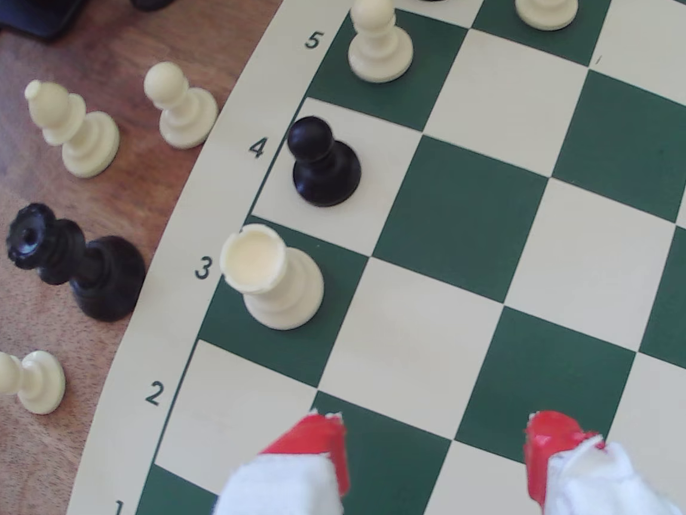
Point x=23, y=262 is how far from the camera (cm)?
Around 15.7 cm
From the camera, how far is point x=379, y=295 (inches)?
Around 7.6 in
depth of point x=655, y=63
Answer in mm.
Around 198 mm
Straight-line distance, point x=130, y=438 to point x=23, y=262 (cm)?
Around 6.3 cm
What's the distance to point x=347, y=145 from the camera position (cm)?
Around 19.8 cm
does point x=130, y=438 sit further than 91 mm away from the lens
Yes
